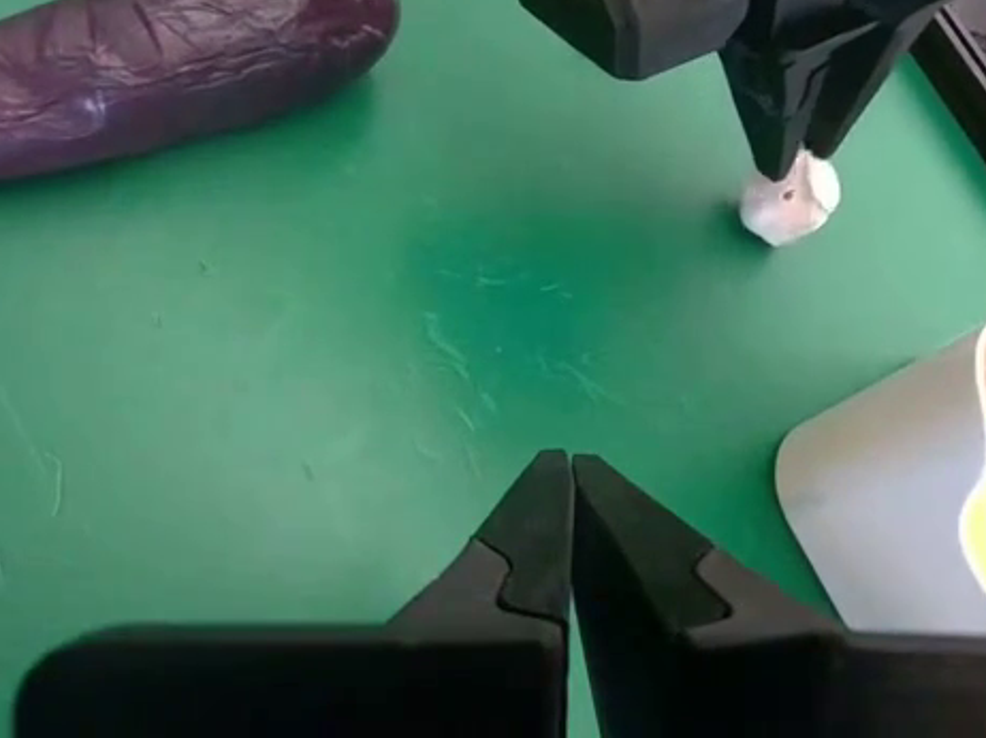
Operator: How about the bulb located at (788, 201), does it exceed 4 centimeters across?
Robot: No
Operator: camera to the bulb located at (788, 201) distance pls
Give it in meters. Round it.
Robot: 0.24 meters, roughly.
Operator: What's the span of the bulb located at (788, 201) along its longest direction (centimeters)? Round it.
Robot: Around 4 centimeters, longest side.
